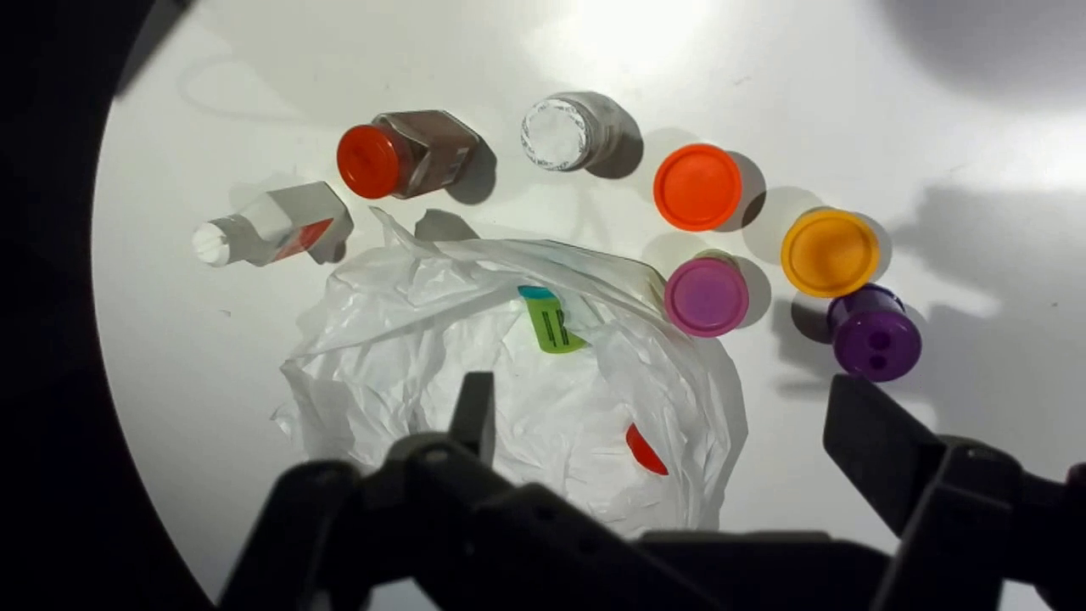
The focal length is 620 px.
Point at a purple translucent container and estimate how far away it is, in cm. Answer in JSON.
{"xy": [876, 333], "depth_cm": 35.5}
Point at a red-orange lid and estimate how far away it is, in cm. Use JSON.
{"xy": [367, 158], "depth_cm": 37.0}
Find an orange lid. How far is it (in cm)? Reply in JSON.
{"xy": [699, 181], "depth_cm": 37.1}
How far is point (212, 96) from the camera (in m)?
0.528
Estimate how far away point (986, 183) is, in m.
0.365
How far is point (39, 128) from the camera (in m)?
0.587
